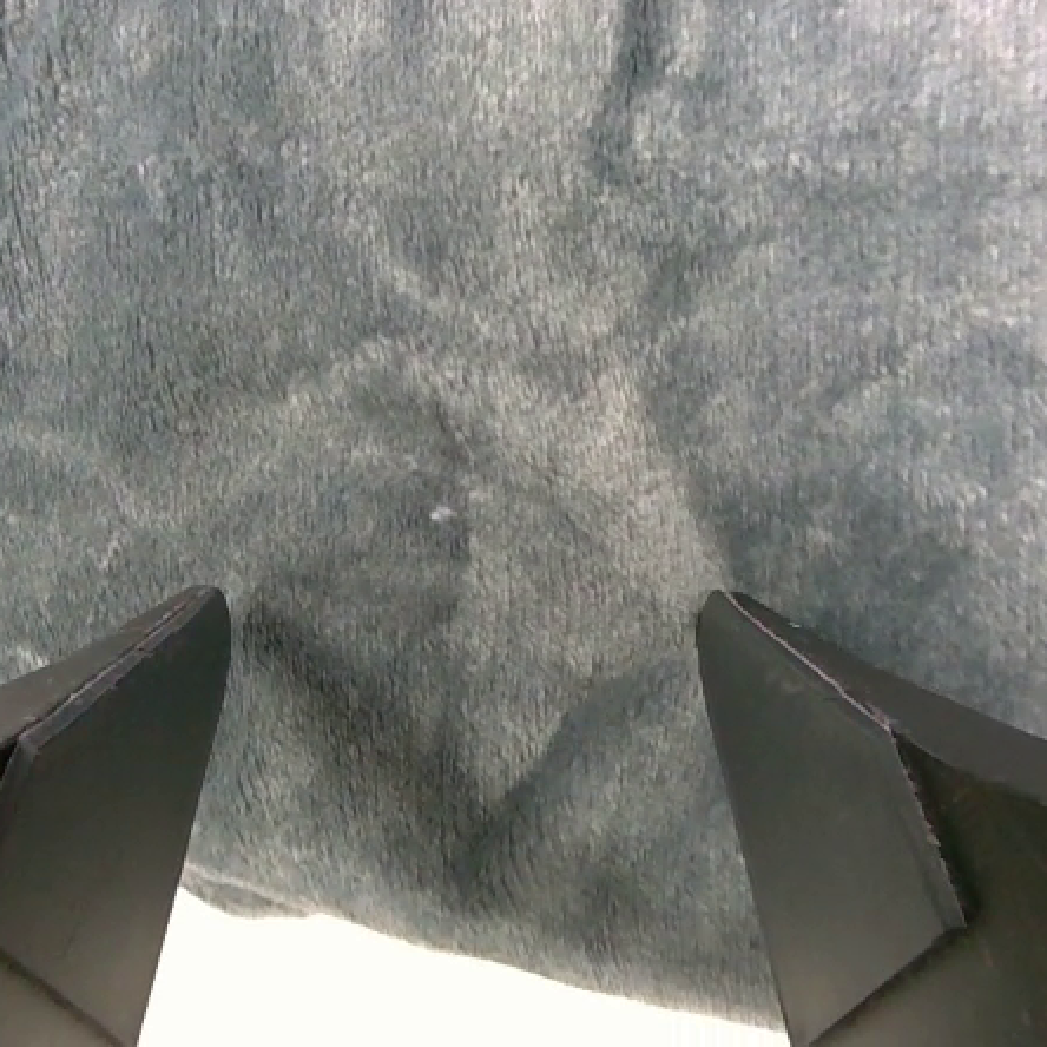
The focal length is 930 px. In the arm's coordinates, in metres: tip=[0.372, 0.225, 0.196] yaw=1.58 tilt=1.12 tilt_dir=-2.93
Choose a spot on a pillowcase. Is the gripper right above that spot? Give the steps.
Pillowcase: at (470, 343)
Where the gripper would land: (446, 594)
Offset right in the picture ≈ 0.010 m
Offset up in the picture ≈ 0.036 m
Picture right, in the arm's axes = (cos(yaw), sin(yaw)) = (cos(1.58), sin(1.58)) = (-0.009, 1.000)
Picture up, in the arm's axes = (-sin(yaw), cos(yaw)) = (-1.000, -0.009)
Move = offset right × picture right + offset up × picture up = 0.010 × (-0.009, 1.000) + 0.036 × (-1.000, -0.009) = (-0.036, 0.010) m
New position = tip + move = (0.372, 0.225) + (-0.036, 0.010) = (0.336, 0.235) m
Length of the move = √((-0.036)² + 0.010²) = 0.037 m
Lined up (within 0.02 m)? 0.037 ≥ 0.02, so no
